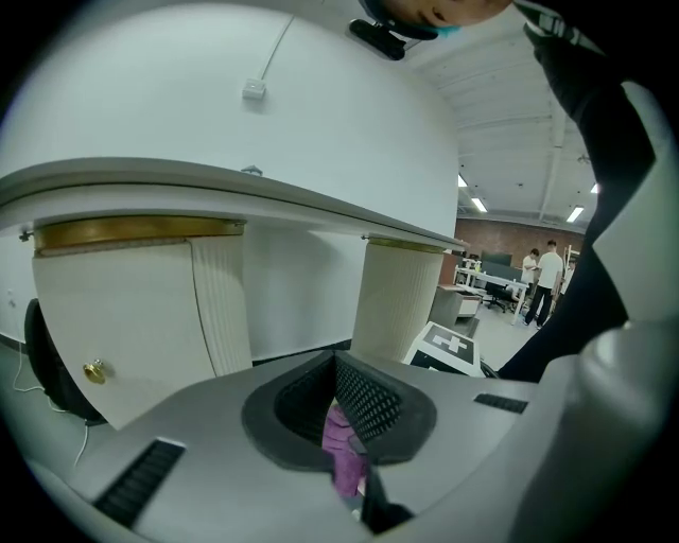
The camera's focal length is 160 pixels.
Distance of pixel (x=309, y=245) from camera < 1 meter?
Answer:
yes
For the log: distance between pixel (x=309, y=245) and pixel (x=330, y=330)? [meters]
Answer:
0.505
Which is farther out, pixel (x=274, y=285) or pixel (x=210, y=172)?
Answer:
pixel (x=274, y=285)
